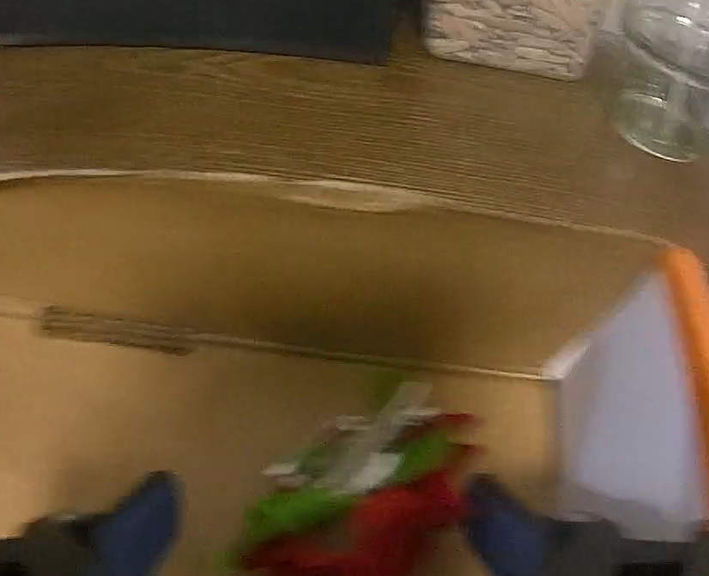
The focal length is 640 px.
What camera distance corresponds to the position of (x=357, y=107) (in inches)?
12.15

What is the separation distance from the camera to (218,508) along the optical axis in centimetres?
17.0

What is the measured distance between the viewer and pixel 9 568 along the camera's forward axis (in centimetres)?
7.3

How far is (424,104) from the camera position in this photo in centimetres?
31.3

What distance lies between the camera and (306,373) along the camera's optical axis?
20.1cm

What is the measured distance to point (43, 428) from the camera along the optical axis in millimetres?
180

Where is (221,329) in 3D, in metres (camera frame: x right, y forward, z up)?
(-0.043, 0.202, -0.013)

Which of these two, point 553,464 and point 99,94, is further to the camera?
point 99,94

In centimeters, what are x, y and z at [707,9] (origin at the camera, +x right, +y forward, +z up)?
(18.6, 27.6, 14.9)

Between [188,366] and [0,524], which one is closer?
[0,524]

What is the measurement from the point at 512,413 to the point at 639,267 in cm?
6.3

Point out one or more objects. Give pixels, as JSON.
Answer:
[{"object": "metal clip", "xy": [366, 504]}]

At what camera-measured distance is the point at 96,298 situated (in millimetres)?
197

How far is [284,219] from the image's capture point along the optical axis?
0.161 meters

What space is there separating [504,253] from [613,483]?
0.069 meters

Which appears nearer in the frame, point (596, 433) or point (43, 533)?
point (43, 533)

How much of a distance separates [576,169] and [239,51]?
0.629 ft

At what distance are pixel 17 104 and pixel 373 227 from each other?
25.2 cm
